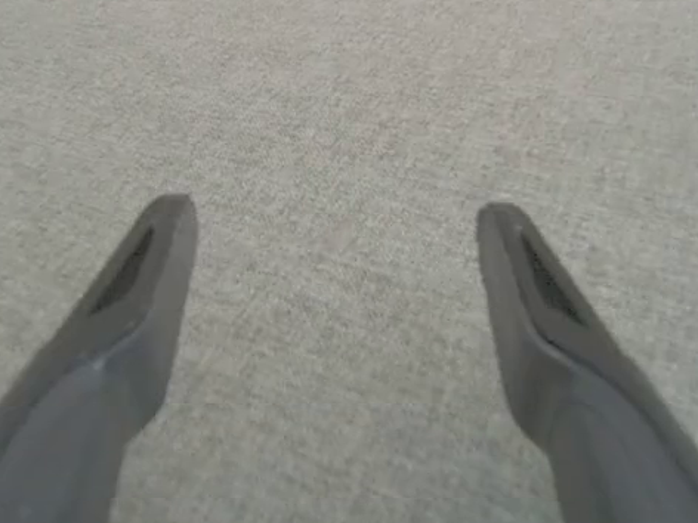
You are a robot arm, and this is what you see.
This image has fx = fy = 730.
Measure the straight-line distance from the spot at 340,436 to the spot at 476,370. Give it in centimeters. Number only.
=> 2.6
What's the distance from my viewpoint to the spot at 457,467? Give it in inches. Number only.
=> 4.6
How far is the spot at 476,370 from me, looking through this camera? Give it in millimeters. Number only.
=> 128
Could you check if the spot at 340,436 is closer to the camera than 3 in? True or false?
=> false
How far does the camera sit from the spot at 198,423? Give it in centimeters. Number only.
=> 12.3
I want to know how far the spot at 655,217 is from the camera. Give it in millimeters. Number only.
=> 151
